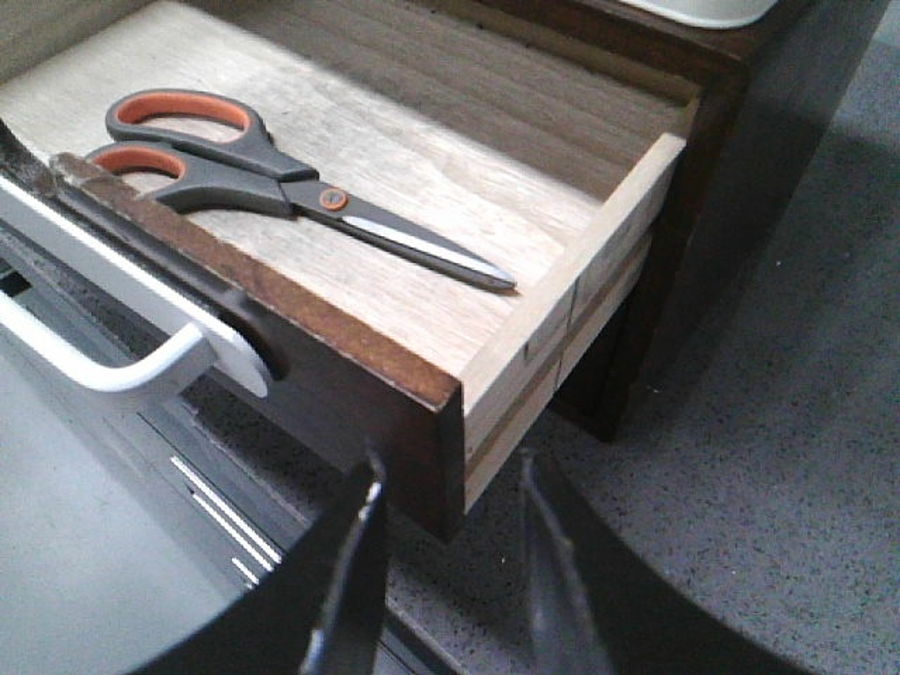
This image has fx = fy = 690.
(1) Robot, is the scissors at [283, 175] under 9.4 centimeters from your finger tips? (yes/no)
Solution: no
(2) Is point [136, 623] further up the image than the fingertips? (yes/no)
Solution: no
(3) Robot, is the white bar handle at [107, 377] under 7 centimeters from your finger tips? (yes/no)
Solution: no
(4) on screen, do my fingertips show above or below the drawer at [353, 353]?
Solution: below
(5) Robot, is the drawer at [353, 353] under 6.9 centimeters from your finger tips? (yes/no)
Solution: yes
